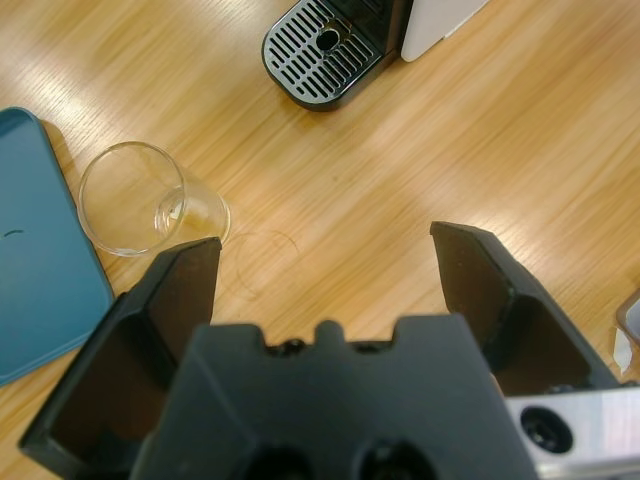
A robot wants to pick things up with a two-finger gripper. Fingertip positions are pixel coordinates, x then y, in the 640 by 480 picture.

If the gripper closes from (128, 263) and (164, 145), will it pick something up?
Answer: Yes

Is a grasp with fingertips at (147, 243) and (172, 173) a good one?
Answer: No

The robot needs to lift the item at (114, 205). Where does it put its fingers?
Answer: [[123, 262], [164, 143]]

